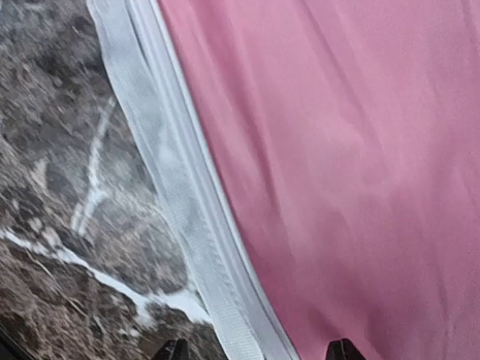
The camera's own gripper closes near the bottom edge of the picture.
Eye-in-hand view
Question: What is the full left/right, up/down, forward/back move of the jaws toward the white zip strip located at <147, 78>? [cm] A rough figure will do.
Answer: left by 5 centimetres, then up by 6 centimetres, then forward by 9 centimetres

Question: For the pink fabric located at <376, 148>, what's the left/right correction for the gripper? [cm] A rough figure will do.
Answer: right by 4 centimetres

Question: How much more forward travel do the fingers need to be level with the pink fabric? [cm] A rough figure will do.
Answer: 6 centimetres

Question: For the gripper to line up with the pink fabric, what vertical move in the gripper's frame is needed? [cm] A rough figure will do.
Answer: up by 4 centimetres

